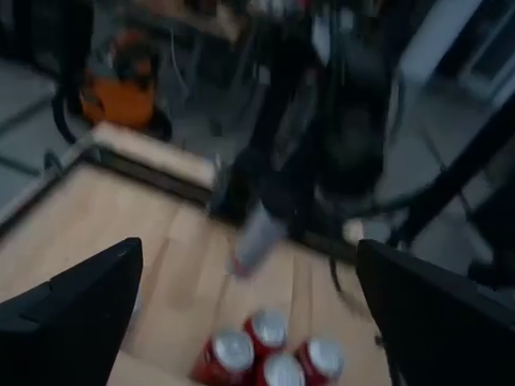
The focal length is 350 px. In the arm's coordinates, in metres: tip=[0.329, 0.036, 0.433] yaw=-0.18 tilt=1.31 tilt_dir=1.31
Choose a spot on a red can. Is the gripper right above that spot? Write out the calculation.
Red can: pixel (222, 368)
Spot straight below the gripper: below the image
Error right in the image ≈ 0.087 m
Error up in the image ≈ 0.140 m
Image right, in the arm's axes = (cos(yaw), sin(yaw)) = (cos(-0.18), sin(-0.18)) = (0.984, -0.179)
Image up, in the arm's axes = (-sin(yaw), cos(yaw)) = (0.179, 0.984)
Move = error right × image right + error up × image up = 0.087 × (0.984, -0.179) + 0.140 × (0.179, 0.984) = (0.111, 0.122) m
Goal = tip + move = (0.329, 0.036) + (0.111, 0.122) = (0.440, 0.158) m
Length of the move = √(0.111² + 0.122²) = 0.165 m
Lined up (within 0.02 m)? 0.165 ≥ 0.02, so no
